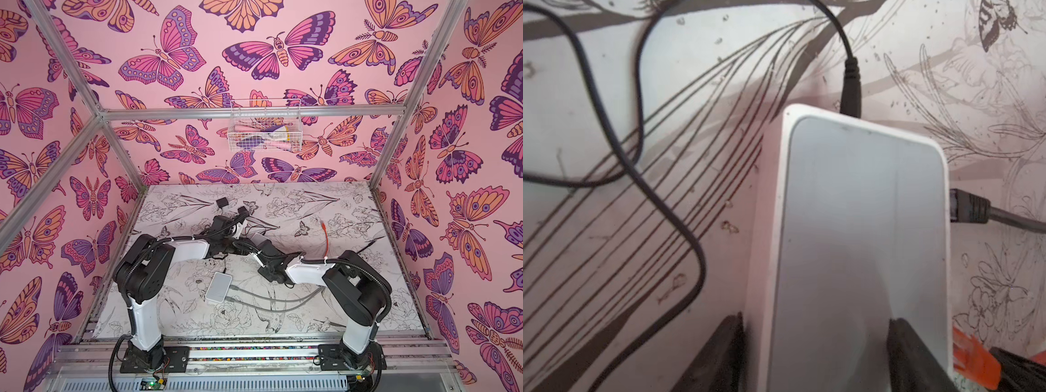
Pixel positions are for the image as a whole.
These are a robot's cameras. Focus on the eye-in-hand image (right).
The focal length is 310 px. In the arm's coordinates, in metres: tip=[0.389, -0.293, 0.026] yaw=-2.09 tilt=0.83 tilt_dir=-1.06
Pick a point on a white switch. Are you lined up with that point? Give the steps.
White switch: at (862, 226)
Where the gripper would land if lowered straight down: (811, 338)
Gap right in the image: about 0.012 m
Gap up in the image: about 0.032 m
Image right, in the arm's axes = (cos(yaw), sin(yaw)) = (cos(-2.09), sin(-2.09)) = (-0.496, -0.868)
Image up, in the arm's axes = (-sin(yaw), cos(yaw)) = (0.868, -0.496)
Move = gap right * image right + gap up * image up = 0.012 * (-0.496, -0.868) + 0.032 * (0.868, -0.496) = (0.022, -0.026) m
New position = tip + move = (0.389, -0.293) + (0.022, -0.026) = (0.411, -0.319) m
Distance to move = sqrt(0.022^2 + (-0.026)^2) = 0.034 m
Lined up (within 0.02 m)? 0.034 >= 0.02, so no
